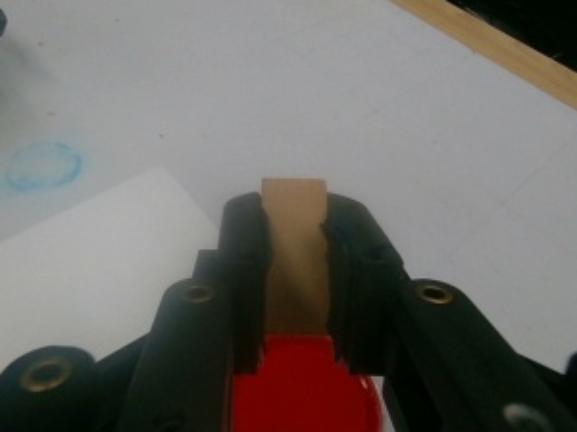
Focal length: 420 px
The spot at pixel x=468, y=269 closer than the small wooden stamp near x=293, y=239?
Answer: No.
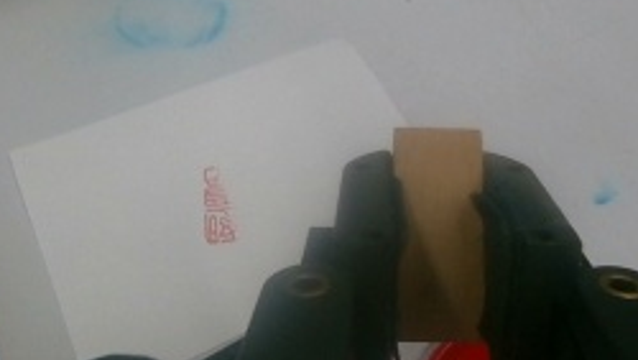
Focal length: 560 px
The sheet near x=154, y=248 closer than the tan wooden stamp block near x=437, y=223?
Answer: No.
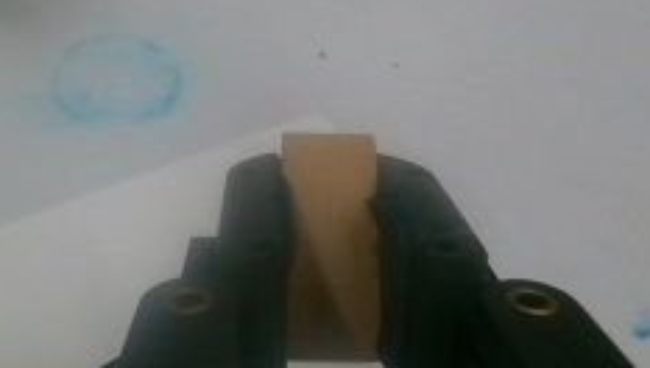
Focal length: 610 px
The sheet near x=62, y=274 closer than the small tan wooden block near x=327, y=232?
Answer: No.
